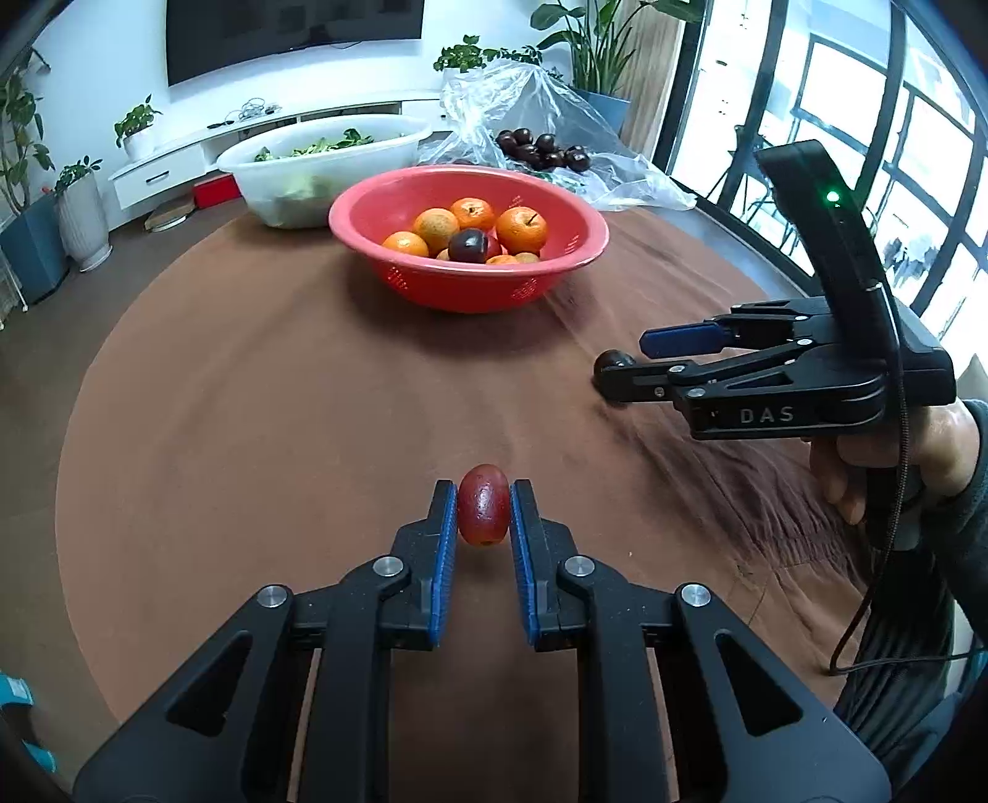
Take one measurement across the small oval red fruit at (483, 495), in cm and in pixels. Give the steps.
Real size ~ 2.6 cm
Edge pixels: (483, 464), (483, 545)
Size in the image = 545 - 464 = 81 px
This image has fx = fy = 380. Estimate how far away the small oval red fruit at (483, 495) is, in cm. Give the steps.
Distance = focal length * real size / size in the image = 380 * 2.6 / 81 = 12.2 cm
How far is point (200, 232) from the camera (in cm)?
124.8
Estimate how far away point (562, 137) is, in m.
0.416
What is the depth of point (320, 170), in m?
0.257
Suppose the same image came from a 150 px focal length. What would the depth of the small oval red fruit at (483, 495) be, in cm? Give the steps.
Distance = focal length * real size / size in the image = 150 * 2.6 / 81 = 4.8 cm
